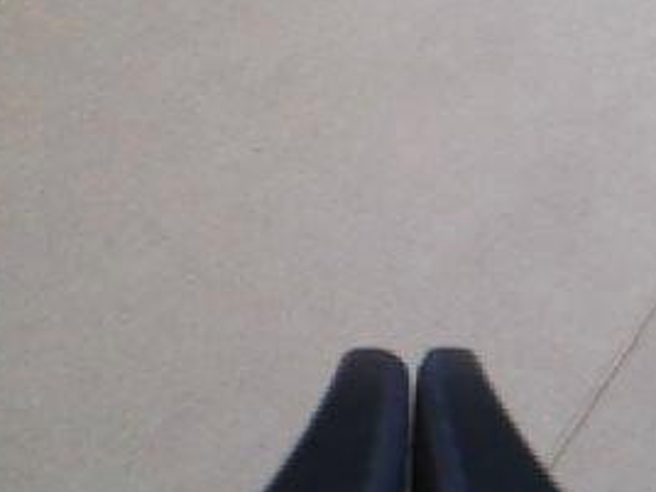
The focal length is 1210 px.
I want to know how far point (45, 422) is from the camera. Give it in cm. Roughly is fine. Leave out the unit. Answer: 28
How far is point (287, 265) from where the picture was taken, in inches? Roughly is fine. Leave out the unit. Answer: 11
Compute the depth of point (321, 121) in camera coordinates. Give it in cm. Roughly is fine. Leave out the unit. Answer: 31
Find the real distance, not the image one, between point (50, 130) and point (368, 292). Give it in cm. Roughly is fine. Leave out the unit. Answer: 10
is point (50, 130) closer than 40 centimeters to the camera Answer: Yes.
